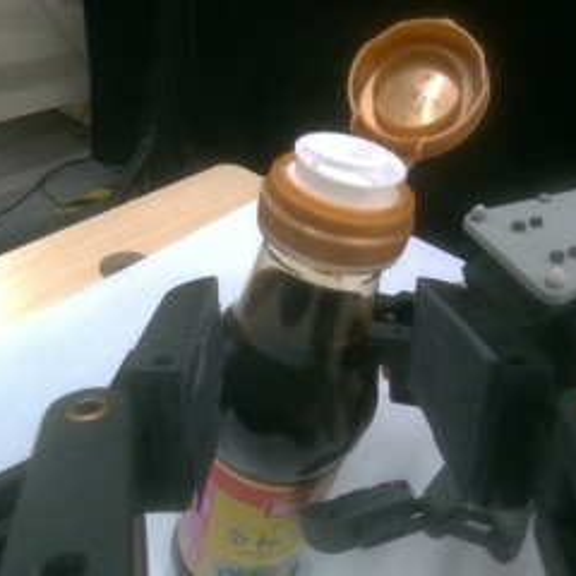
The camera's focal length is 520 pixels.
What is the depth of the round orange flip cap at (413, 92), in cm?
14.6
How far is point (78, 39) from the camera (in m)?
1.58
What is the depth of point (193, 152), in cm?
144.4
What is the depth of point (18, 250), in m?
0.47
